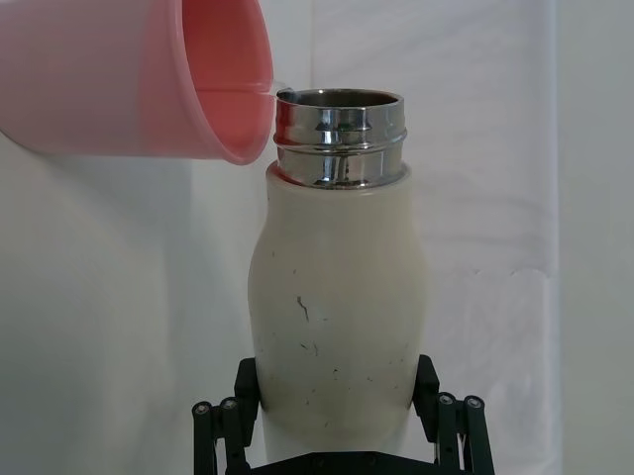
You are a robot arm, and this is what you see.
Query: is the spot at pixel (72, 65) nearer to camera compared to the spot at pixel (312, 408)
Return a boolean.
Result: True
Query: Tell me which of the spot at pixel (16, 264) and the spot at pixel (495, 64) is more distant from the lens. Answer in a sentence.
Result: Checking the spot at pixel (16, 264) against the spot at pixel (495, 64), the farther from the camera turns out to be the spot at pixel (495, 64).
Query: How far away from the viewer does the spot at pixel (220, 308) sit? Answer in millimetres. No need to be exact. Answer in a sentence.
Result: In this image, the depth of the spot at pixel (220, 308) is roughly 293 millimeters.
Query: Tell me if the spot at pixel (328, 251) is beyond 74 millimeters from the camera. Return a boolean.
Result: True
